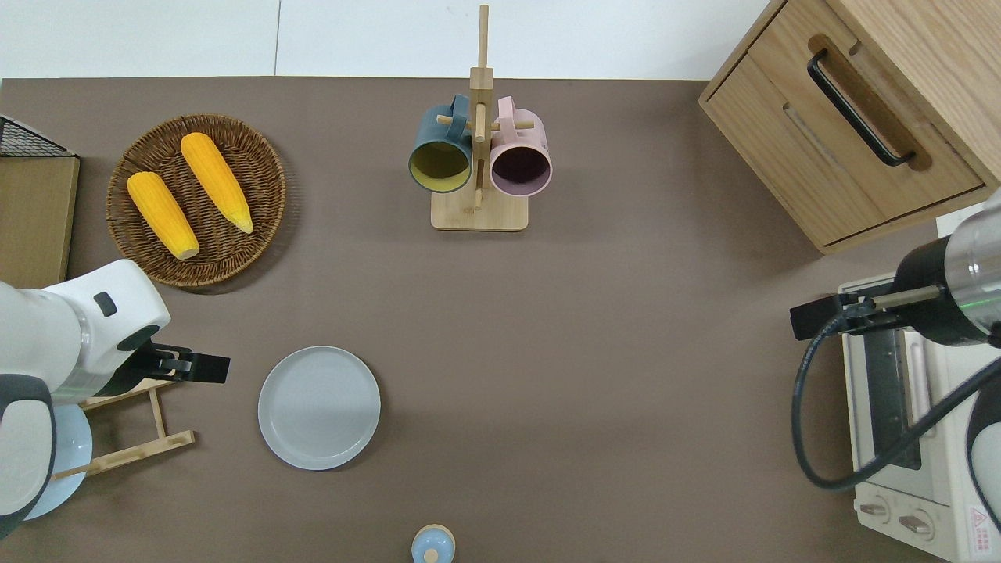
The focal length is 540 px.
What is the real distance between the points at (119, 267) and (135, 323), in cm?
5.0
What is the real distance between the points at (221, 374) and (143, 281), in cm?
15.3
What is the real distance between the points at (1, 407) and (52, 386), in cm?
7.3
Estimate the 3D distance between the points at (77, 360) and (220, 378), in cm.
16.2
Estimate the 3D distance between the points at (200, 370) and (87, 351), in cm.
12.2
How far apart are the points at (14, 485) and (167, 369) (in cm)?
19.1
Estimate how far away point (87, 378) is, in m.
0.418
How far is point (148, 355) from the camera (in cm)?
49.5
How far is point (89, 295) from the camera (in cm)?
42.6
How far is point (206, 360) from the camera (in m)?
0.534
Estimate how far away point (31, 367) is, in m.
0.364
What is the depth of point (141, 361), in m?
0.485
